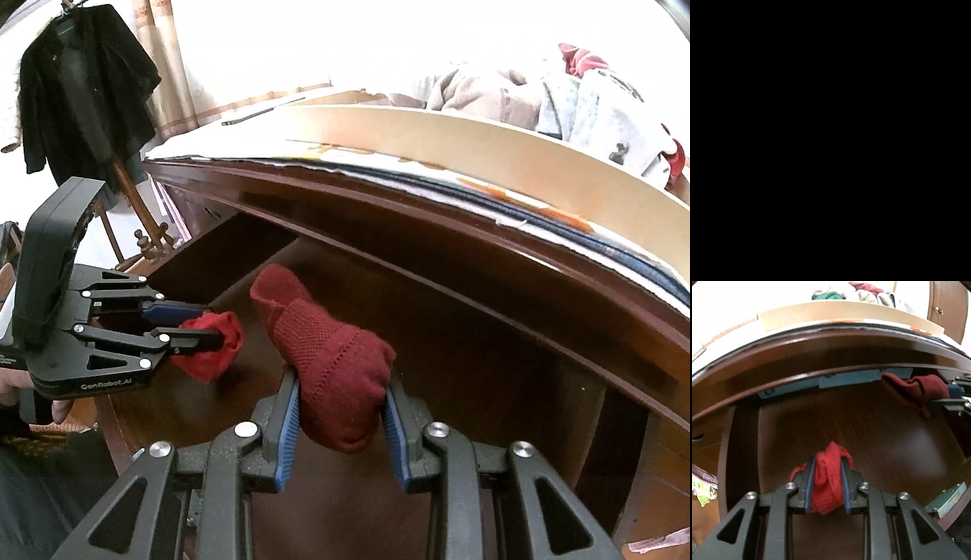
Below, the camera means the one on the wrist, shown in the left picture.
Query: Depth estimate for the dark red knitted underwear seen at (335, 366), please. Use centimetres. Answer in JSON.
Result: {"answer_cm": 9.4}
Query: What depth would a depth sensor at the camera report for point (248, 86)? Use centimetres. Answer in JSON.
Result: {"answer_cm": 87.2}
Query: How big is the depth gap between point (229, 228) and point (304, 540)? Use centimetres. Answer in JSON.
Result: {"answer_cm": 19.8}
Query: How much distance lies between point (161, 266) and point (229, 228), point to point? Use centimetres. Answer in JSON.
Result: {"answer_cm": 8.9}
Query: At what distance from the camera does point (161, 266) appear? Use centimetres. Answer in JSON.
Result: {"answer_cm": 26.9}
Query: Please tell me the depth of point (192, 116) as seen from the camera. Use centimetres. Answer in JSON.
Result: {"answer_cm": 121.6}
